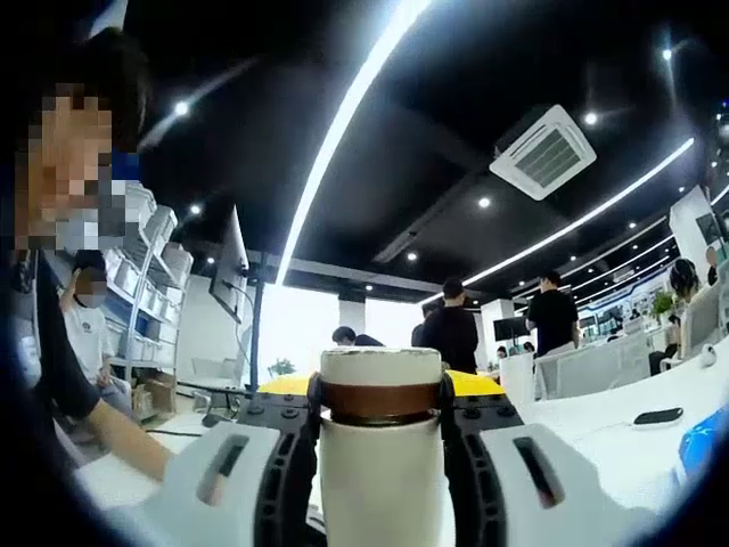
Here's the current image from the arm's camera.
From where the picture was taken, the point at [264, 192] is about 8 feet away.
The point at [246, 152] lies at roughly 7 feet from the camera.
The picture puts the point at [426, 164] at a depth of 8 feet.
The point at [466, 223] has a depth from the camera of 10 feet.
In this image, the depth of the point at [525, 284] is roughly 16 feet.
